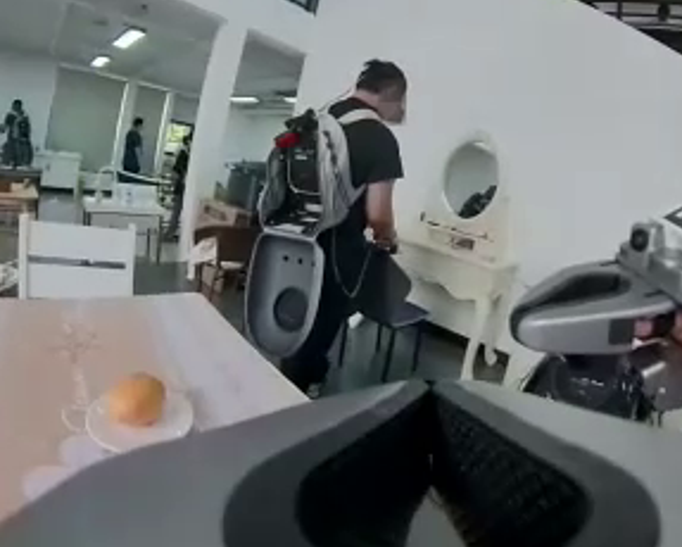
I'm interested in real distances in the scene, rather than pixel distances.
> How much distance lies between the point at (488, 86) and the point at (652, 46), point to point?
1.17 metres
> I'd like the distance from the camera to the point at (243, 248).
2.48 metres
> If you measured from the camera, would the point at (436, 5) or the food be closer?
the food
